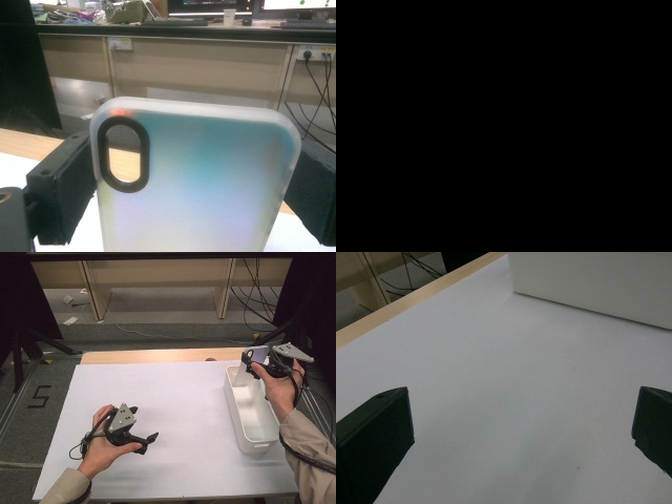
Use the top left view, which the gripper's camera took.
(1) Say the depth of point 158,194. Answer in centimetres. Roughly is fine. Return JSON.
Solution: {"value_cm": 8}
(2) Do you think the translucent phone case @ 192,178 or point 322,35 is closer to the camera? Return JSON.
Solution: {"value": "translucent phone case @ 192,178"}
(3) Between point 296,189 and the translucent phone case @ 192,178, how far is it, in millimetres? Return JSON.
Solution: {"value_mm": 43}
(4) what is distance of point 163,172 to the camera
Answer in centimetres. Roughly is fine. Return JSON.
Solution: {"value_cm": 8}
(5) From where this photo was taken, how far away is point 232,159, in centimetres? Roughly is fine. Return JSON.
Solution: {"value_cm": 8}
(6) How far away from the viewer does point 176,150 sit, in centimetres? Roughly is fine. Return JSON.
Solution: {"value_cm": 8}
